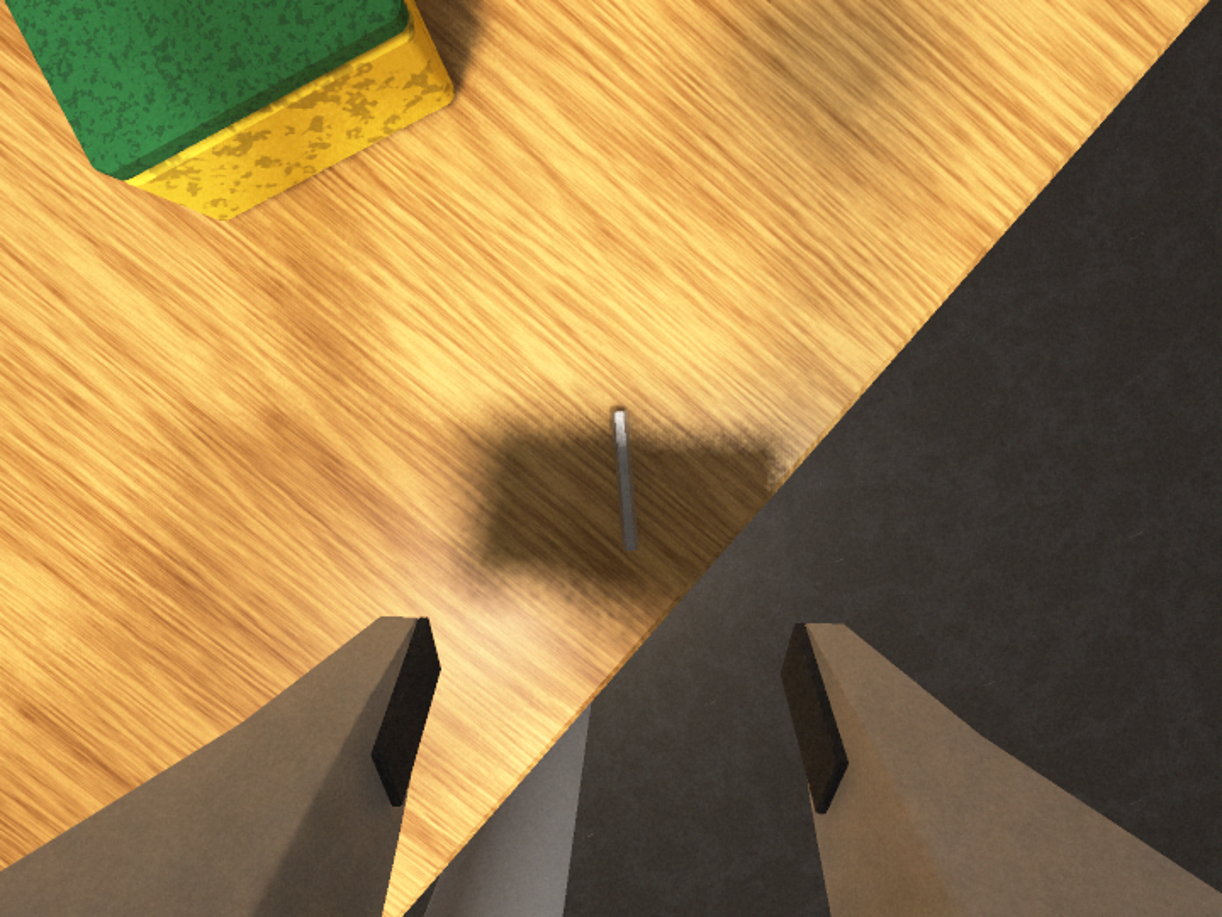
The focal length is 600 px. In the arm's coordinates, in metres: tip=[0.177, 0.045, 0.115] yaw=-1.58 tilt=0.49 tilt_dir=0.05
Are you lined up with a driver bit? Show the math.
Driver bit: at (625, 479)
Going straight down, the gripper lands at: (618, 560)
Gap right in the picture ~ 0.002 m
Gap up in the picture ~ 0.022 m
Picture right, in the arm's axes = (cos(yaw), sin(yaw)) = (cos(-1.58), sin(-1.58)) = (-0.009, -1.000)
Picture up, in the arm's axes = (-sin(yaw), cos(yaw)) = (1.000, -0.009)
Move = gap right * picture right + gap up * picture up = 0.002 * (-0.009, -1.000) + 0.022 * (1.000, -0.009) = (0.022, -0.002) m
Target = tip + move = (0.177, 0.045) + (0.022, -0.002) = (0.199, 0.043) m
Distance to move = sqrt(0.022**2 + (-0.002)**2) = 0.022 m
Lined up (within 0.02 m)? 0.022 >= 0.02, so no
